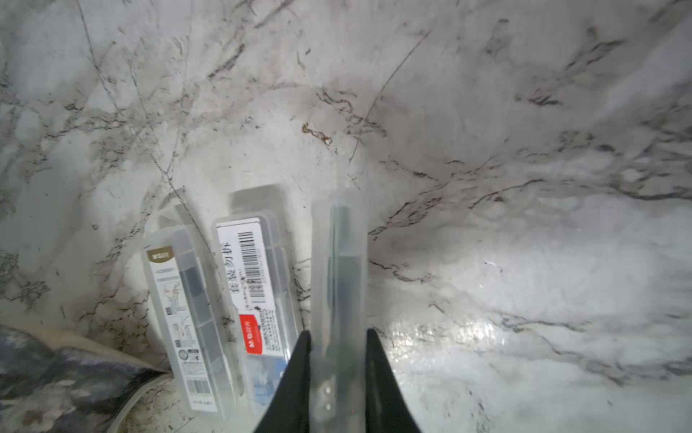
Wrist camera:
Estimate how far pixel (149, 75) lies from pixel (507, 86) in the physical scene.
20.5 cm.
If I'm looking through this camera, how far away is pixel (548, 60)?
9.8 cm.
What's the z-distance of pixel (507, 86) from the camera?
10.3 cm.
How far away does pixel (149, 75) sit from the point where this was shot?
15.7 cm.
